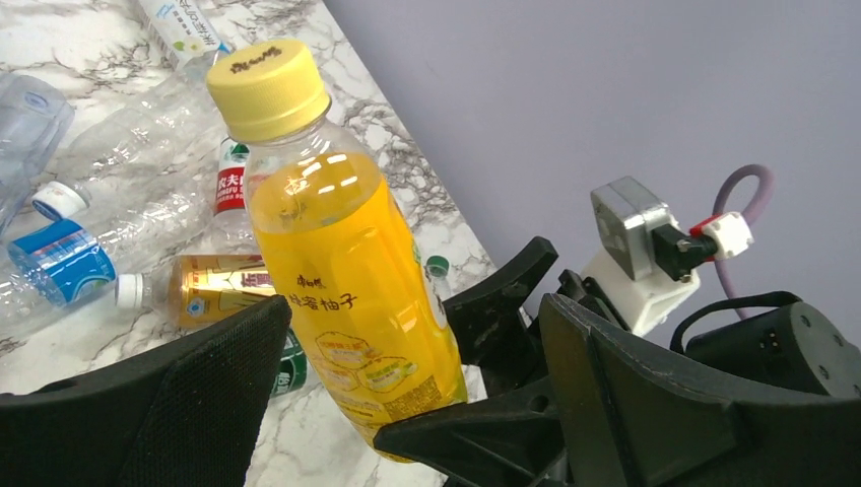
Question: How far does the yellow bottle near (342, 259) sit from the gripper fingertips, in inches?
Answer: roughly 1.3in

